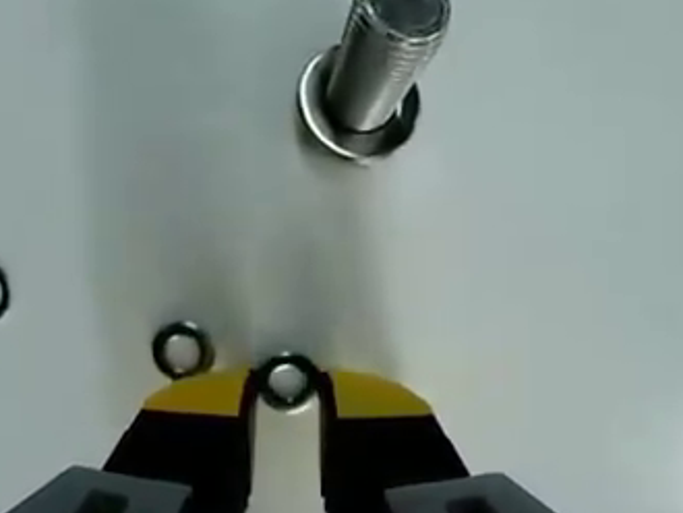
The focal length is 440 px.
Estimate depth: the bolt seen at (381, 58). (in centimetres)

8

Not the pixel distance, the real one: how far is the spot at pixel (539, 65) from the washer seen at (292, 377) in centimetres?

14

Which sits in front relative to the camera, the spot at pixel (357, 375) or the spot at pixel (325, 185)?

spot at pixel (357, 375)

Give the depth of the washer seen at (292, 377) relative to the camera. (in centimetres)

13

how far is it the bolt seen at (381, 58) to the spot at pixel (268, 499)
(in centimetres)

13

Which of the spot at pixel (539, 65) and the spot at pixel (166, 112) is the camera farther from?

spot at pixel (539, 65)

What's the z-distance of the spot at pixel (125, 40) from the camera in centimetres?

12

